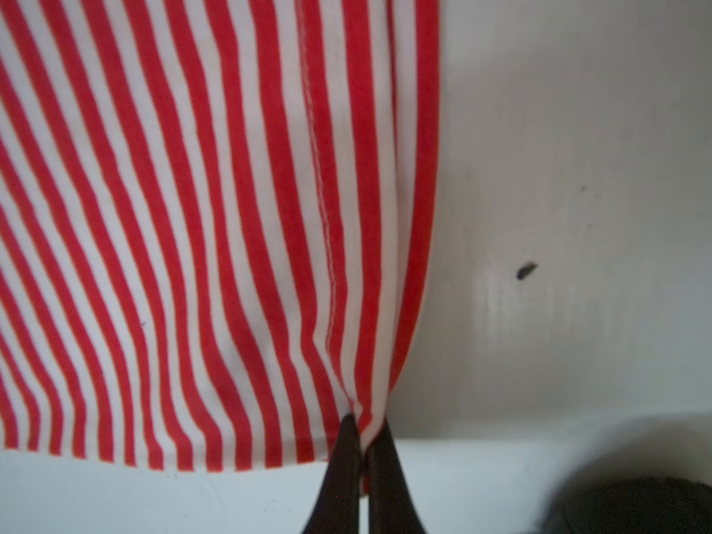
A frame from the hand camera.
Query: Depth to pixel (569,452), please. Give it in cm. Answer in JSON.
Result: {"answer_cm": 9.6}
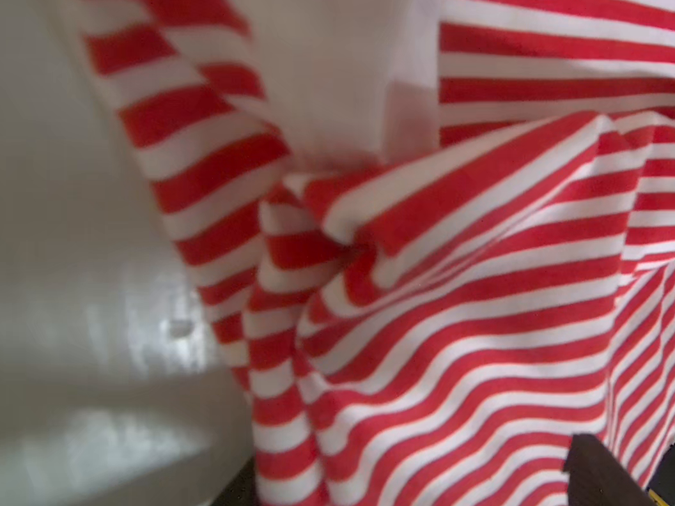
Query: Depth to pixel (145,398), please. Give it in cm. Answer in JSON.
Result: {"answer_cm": 8.3}
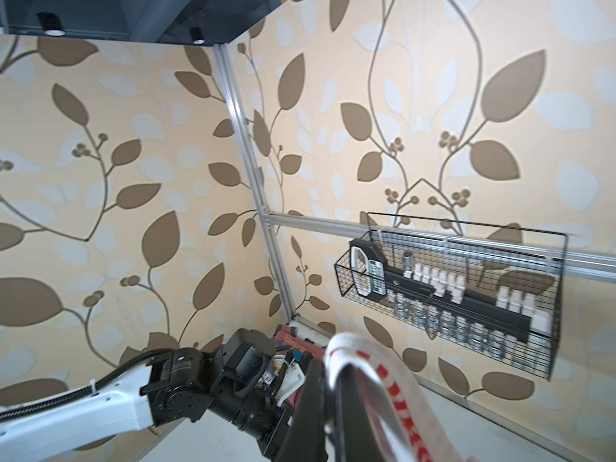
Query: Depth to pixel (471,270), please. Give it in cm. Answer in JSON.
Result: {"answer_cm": 50.2}
